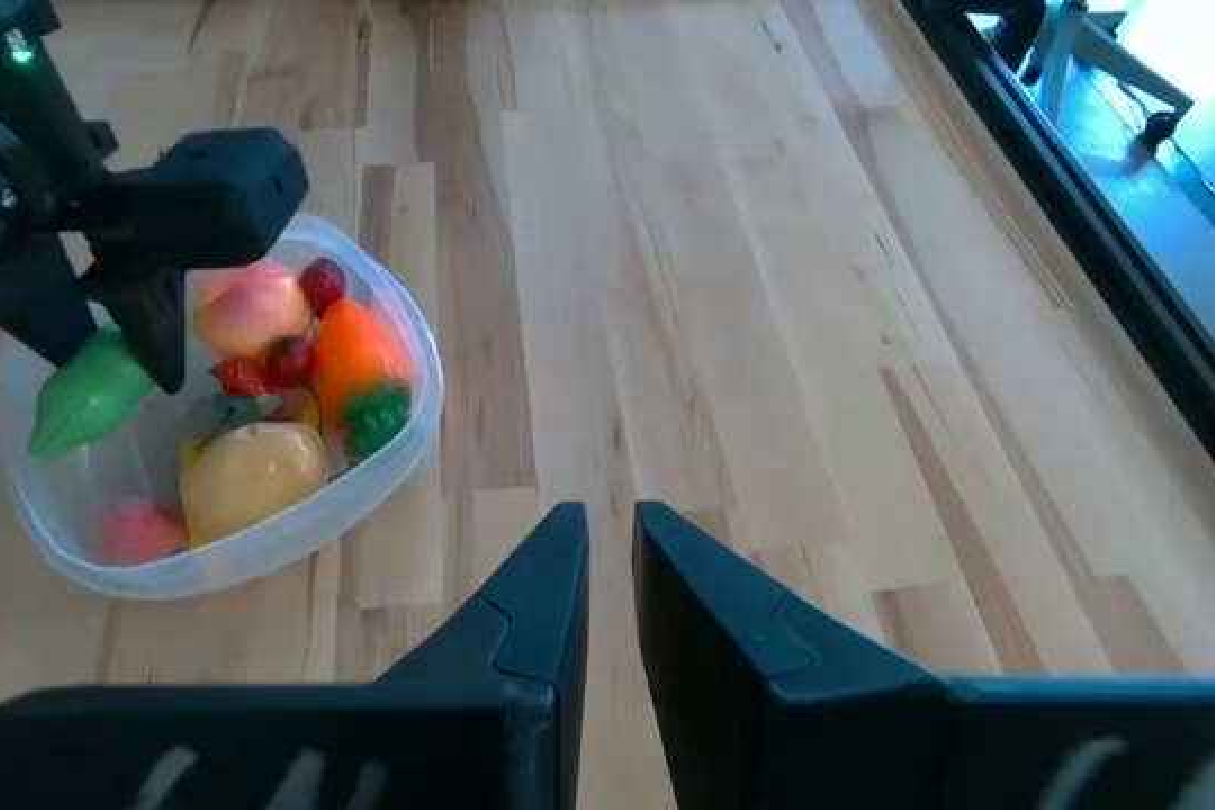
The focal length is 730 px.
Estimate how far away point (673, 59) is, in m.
0.525
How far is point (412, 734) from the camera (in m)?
0.035
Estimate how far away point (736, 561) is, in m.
0.084
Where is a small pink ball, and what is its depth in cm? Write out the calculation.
Location: (142, 527)
Opposite edges: (100, 532), (185, 532)
Span in pixels = 185 - 100 = 85 px
Physical span ≈ 3.2 cm
Distance from the camera = focal length × physical span / span in pixels = 730 × 3.2 / 85 = 27.5 cm
